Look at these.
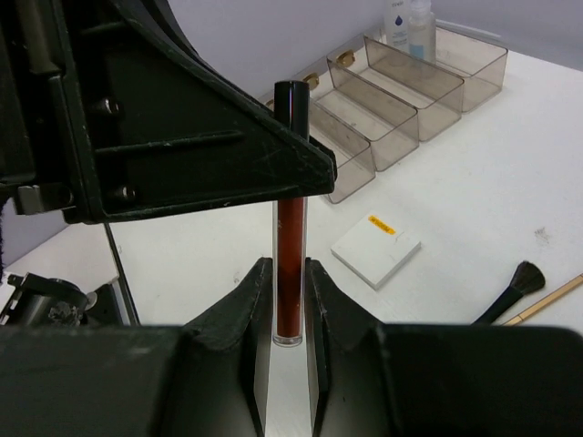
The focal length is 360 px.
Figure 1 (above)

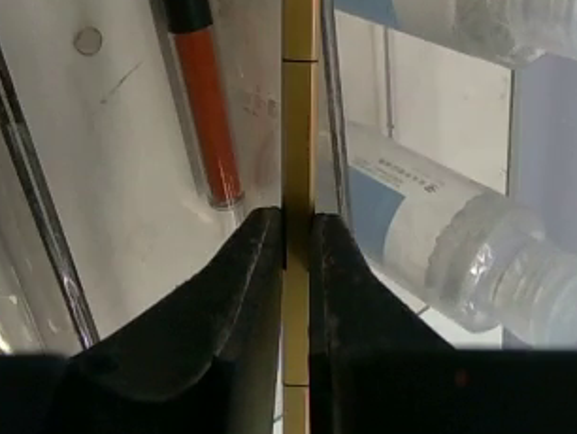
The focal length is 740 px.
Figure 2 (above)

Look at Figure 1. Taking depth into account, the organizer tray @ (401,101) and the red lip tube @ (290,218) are 41.4cm apart.
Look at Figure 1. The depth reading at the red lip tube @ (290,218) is 13.7cm.
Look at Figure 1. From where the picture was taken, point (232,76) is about 63.8cm away.
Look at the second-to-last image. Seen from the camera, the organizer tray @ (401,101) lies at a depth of 48.8cm.
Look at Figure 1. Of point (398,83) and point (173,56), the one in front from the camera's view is point (173,56).
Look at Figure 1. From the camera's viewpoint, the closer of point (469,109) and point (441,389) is point (441,389).
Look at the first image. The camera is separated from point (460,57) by 55.2cm.
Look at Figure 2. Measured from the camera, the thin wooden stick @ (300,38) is 12.6cm away.
